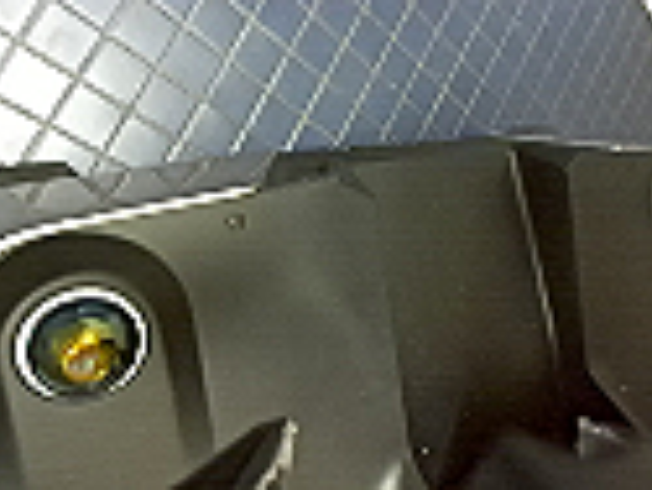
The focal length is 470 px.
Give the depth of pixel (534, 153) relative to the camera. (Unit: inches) 16.1 in
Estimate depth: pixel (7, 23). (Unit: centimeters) 42.7 cm
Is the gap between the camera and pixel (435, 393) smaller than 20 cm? no
